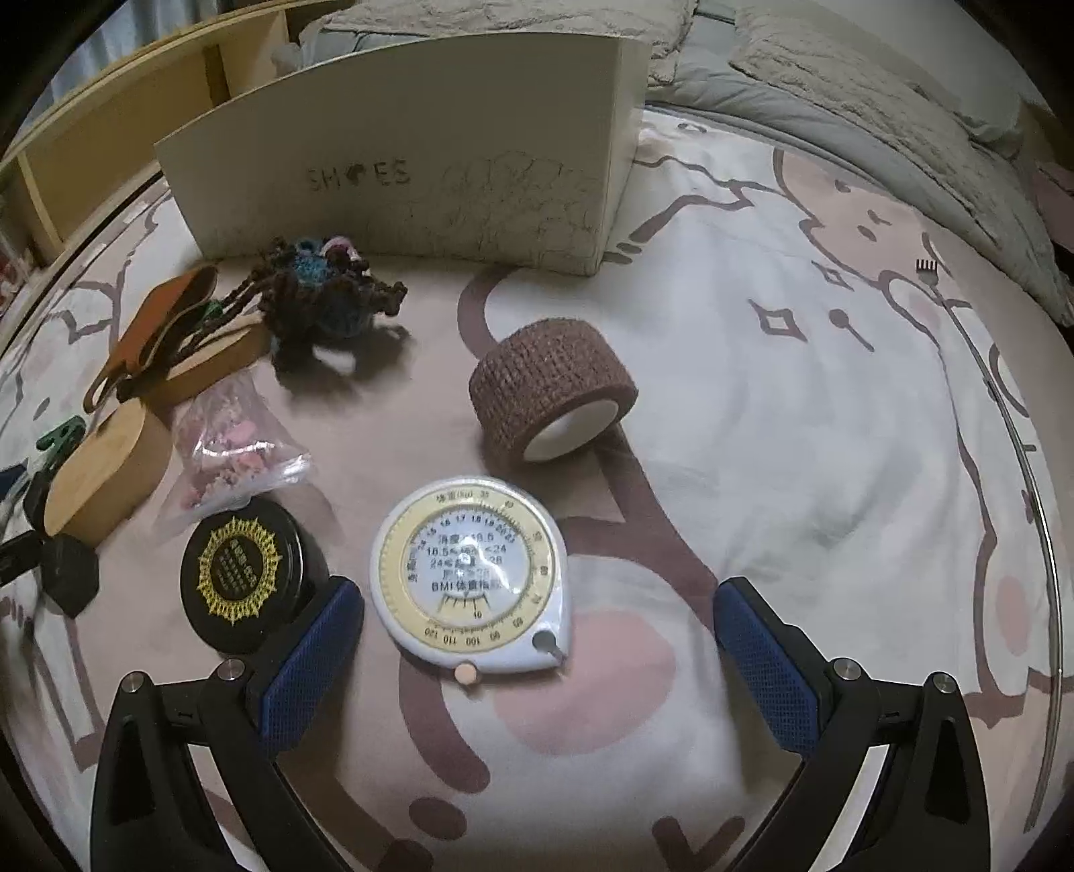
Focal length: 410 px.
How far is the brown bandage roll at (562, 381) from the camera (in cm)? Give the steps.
Actual size ≈ 3.9 cm
Edge pixels: (483, 426), (613, 352)
Size in the image = √((613 - 483)² + (426 - 352)²) = 150 px
Distance from the camera = focal length · actual size / size in the image = 410 · 3.9 / 150 = 10.7 cm
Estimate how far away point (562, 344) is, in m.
0.102
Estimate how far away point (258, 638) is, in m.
0.083
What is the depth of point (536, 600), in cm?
9.6
